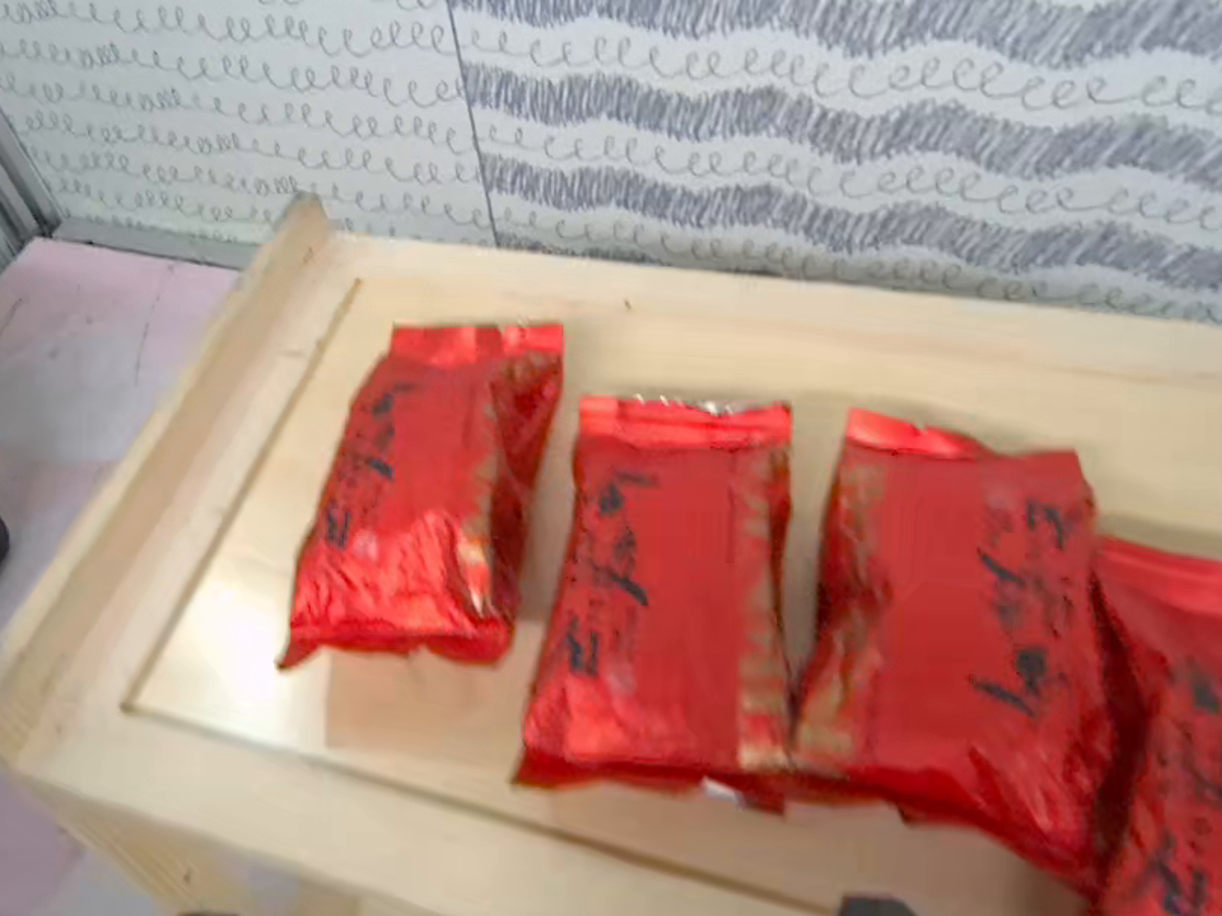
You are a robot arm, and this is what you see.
<question>Can you estimate how wide the red bag at pixel (656, 692) actually is? Roughly is fine. Reply in plain English.</question>
<answer>5 cm, roughly.</answer>
<question>How long is the red bag at pixel (656, 692) in actual size? Roughly is fine. Reply in plain English.</question>
<answer>I'd say 9 cm.</answer>
<question>distance camera the red sachet at pixel (424, 503)
Roughly is fine. Reply in plain English.</question>
<answer>About 23 cm.</answer>
<question>How far is the red bag at pixel (656, 692) from me, looking through this camera? Roughly is fine. Reply in plain English.</question>
<answer>21 cm, roughly.</answer>
